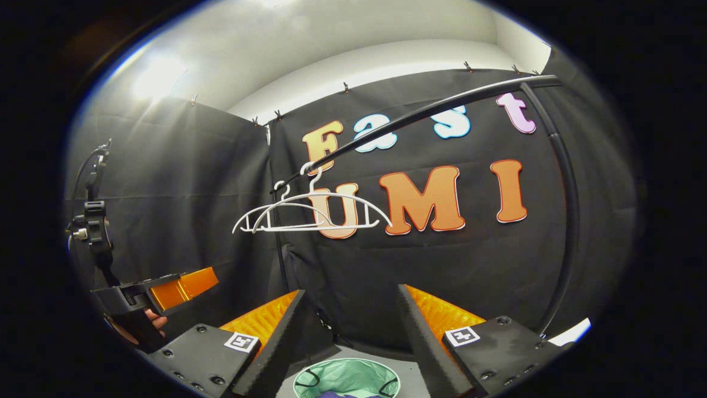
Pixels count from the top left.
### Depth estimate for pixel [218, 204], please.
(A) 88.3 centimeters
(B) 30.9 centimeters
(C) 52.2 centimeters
A

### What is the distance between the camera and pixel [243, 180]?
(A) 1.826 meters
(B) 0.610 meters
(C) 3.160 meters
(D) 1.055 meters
D

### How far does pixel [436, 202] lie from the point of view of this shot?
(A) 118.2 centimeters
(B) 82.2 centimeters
B

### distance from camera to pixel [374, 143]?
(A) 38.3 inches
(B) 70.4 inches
A

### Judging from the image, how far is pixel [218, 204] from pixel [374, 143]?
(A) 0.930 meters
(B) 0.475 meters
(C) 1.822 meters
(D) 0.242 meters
A

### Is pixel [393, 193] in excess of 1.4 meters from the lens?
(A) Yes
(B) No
B

